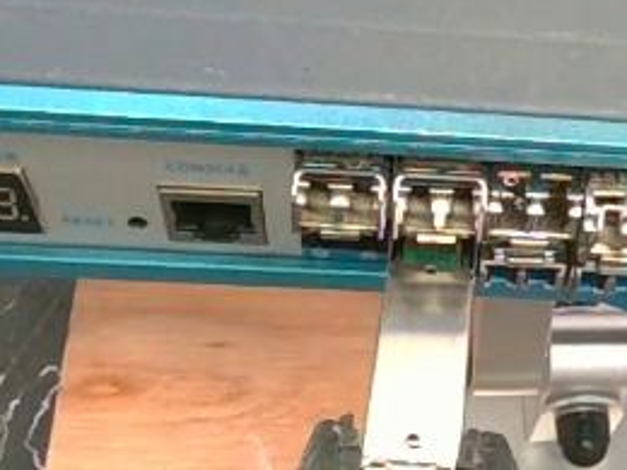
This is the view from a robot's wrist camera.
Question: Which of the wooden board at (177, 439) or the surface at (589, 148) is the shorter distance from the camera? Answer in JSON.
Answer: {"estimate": "surface at (589, 148)"}

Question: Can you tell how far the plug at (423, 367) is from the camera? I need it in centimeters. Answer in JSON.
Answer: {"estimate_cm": 14.7}

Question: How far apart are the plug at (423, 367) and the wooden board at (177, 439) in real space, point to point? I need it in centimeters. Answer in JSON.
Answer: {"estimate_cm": 32.3}

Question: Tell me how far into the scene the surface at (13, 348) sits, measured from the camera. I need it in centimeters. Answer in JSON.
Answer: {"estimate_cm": 49.2}

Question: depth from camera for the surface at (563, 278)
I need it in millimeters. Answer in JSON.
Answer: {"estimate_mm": 167}

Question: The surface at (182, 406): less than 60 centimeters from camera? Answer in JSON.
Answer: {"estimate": true}

